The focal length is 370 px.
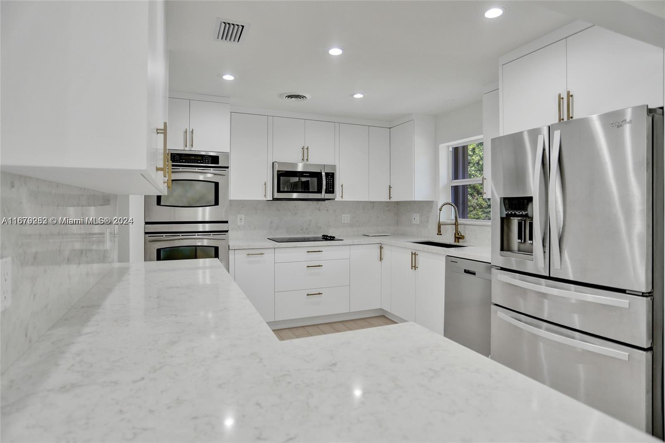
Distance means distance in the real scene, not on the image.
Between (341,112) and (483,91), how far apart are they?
1.47 meters

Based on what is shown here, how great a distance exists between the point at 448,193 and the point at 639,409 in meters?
2.66

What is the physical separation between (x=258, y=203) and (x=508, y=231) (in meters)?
2.69

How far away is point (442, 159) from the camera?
160 inches

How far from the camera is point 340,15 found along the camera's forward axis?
2000 millimetres

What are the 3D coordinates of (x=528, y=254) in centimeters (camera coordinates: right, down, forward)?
(116, 19, 218)

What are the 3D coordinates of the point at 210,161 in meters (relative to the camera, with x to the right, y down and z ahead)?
(-1.14, -0.56, 3.42)

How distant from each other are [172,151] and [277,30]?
1658mm

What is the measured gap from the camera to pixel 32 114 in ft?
2.30

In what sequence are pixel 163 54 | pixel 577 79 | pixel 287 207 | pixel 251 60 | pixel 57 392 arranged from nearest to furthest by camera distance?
1. pixel 57 392
2. pixel 163 54
3. pixel 577 79
4. pixel 251 60
5. pixel 287 207

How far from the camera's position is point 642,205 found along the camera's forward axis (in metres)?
1.63

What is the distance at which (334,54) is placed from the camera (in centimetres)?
248

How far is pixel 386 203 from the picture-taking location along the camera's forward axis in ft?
15.6

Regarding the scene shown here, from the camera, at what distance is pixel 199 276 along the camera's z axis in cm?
192

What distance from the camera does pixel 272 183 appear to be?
381cm

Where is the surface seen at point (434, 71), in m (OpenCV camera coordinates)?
(0.77, -1.14, 2.78)

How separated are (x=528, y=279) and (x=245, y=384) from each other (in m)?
1.94

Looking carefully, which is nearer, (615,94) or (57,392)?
(57,392)

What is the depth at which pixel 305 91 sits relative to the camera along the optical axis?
10.7 feet

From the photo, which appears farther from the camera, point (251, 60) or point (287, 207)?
point (287, 207)

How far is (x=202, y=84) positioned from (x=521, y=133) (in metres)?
2.49

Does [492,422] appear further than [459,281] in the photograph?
No

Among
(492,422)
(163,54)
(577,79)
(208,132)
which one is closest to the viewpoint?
(492,422)
